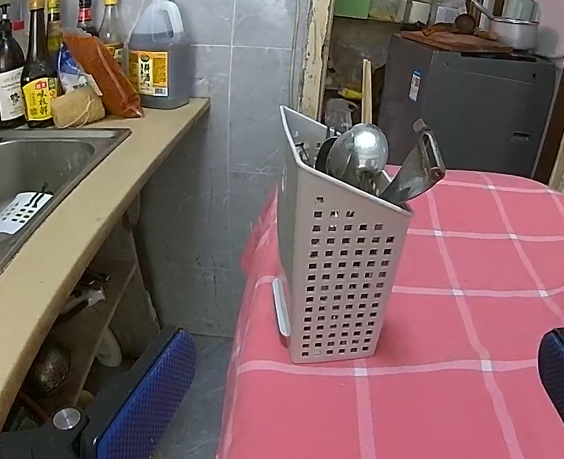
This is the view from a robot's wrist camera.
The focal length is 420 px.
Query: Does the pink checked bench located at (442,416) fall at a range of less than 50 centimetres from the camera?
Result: yep
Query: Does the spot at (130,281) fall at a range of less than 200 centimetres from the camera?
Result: yep
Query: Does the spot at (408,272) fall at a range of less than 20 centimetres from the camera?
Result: nope
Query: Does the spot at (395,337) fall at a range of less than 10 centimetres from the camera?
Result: nope
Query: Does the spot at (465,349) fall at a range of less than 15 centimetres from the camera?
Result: nope
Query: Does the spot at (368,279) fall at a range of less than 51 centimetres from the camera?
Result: yep
